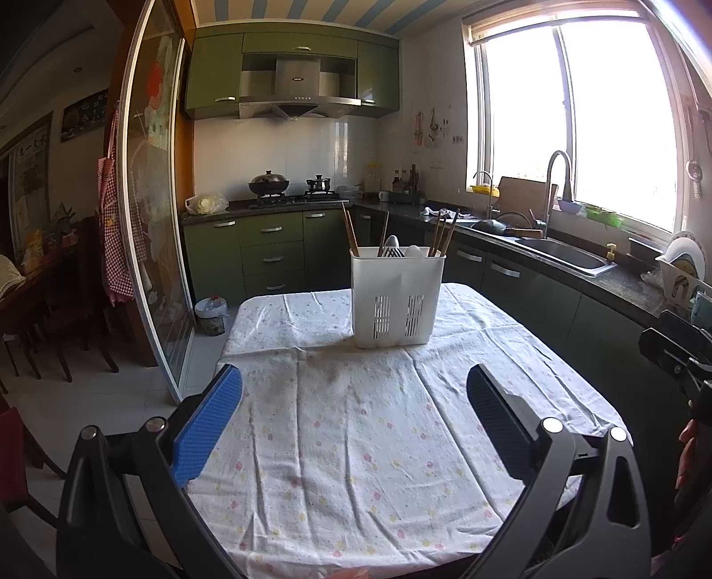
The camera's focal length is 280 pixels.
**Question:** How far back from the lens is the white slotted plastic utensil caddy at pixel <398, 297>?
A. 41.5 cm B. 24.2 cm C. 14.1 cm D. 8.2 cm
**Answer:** A. 41.5 cm

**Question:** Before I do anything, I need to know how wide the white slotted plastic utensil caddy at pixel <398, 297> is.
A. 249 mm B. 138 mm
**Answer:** B. 138 mm

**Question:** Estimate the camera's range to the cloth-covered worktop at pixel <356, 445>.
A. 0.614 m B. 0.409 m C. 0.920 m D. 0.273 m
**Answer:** D. 0.273 m

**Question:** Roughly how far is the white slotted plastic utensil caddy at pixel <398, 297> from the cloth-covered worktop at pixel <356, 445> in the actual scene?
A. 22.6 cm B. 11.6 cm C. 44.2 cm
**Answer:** A. 22.6 cm

